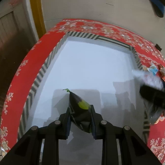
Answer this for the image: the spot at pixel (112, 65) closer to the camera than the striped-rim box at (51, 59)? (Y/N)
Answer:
N.
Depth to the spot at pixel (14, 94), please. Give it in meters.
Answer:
About 0.134 m from the camera.
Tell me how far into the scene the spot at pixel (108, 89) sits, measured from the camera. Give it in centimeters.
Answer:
Around 15.8 cm.
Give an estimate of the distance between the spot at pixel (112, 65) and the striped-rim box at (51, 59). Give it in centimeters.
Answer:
Best guess: 15.3 cm.
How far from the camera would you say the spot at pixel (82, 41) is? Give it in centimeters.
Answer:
About 22.9 cm from the camera.
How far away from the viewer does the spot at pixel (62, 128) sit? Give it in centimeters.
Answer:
The camera is 7.0 cm from the spot at pixel (62, 128).
